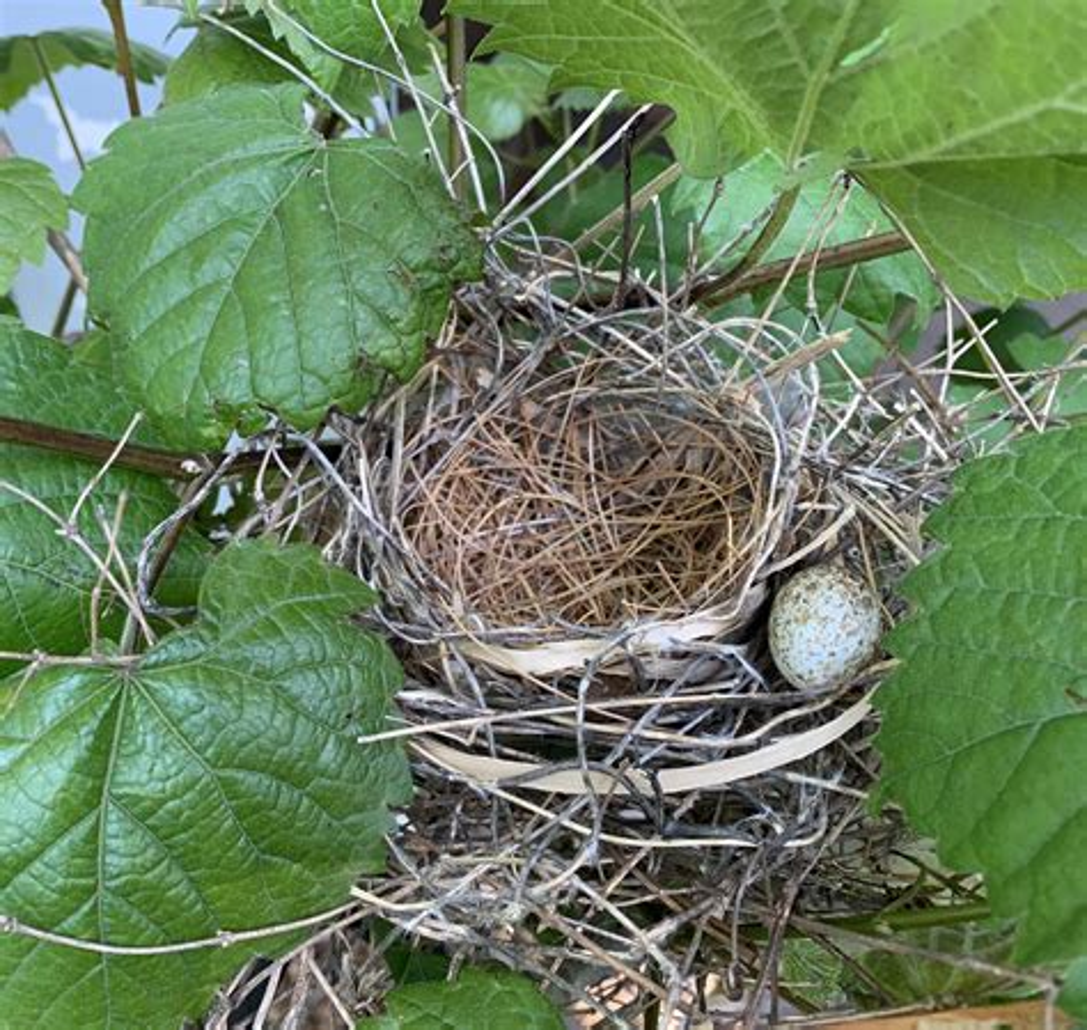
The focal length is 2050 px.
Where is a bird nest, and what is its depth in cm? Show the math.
Location: (624, 634)
Edges: (624, 310), (631, 1026)
Size in pixels = sqrt((631 - 624)^2 + (1026 - 310)^2) = 716 px
Physical size: about 12.9 cm
Distance = focal length * physical size / size in pixels = 2050 * 12.9 / 716 = 36.9 cm
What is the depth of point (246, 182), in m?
0.36
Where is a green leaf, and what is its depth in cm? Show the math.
Location: (264, 264)
Edges: (85, 246), (475, 274)
Size in pixels = sqrt((475 - 85)^2 + (274 - 246)^2) = 391 px
Physical size: about 6.6 cm
Distance = focal length * physical size / size in pixels = 2050 * 6.6 / 391 = 34.6 cm
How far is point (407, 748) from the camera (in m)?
0.36
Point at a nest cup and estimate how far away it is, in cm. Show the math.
Location: (574, 503)
Edges: (368, 508), (794, 494)
Size in pixels = sqrt((794 - 368)^2 + (508 - 494)^2) = 426 px
Physical size: about 8.3 cm
Distance = focal length * physical size / size in pixels = 2050 * 8.3 / 426 = 39.9 cm
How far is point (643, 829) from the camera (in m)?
0.35
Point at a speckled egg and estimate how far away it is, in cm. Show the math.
Location: (824, 627)
Edges: (803, 689), (842, 570)
Size in pixels = sqrt((842 - 803)^2 + (689 - 570)^2) = 125 px
Physical size: about 2.1 cm
Distance = focal length * physical size / size in pixels = 2050 * 2.1 / 125 = 34.4 cm
